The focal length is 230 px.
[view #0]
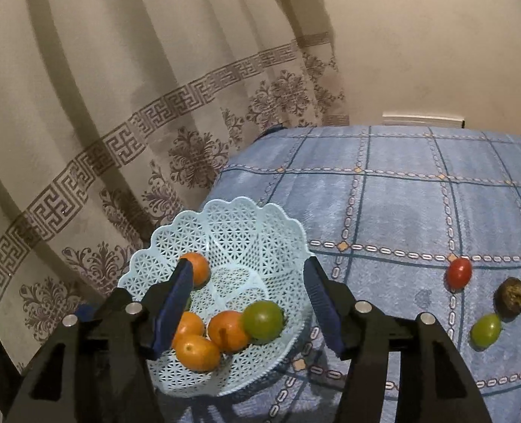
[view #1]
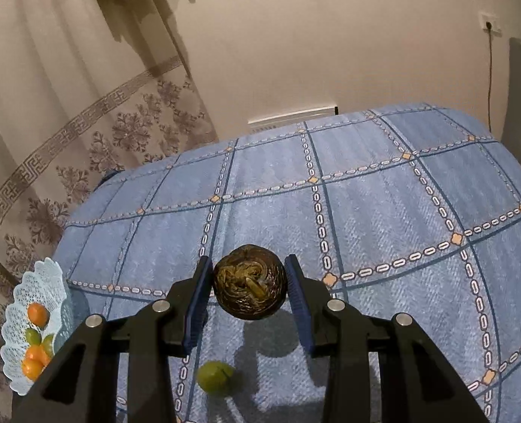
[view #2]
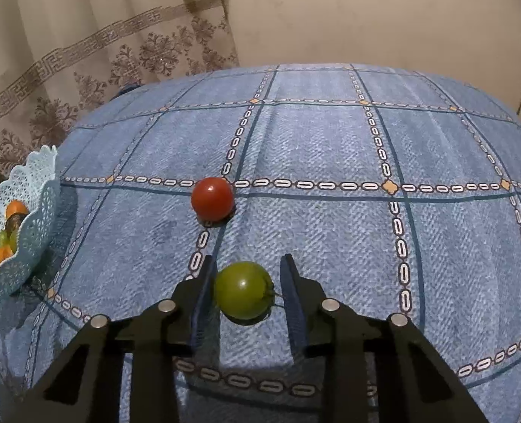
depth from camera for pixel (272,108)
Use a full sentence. The camera depth at pixel (272,108) is 22.9 centimeters.
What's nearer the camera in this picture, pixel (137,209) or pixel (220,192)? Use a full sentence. Between pixel (137,209) and pixel (220,192), the one closer to the camera is pixel (220,192).
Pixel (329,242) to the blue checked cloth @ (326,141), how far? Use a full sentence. The real-world distance between pixel (329,242) and the blue checked cloth @ (326,141) is approximately 9.3 centimeters.
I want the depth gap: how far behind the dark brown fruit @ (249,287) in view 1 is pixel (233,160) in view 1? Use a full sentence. Relative to the camera, pixel (233,160) in view 1 is deeper than the dark brown fruit @ (249,287) in view 1 by 24.9 centimeters.
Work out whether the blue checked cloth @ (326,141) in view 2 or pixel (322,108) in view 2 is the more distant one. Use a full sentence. Of the blue checked cloth @ (326,141) in view 2 and pixel (322,108) in view 2, the one sitting further away is pixel (322,108) in view 2.
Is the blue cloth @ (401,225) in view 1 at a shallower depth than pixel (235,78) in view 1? Yep
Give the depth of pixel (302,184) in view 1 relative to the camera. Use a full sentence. The camera depth at pixel (302,184) in view 1 is 27.0 centimeters.
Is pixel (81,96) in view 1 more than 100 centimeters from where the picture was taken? Nope
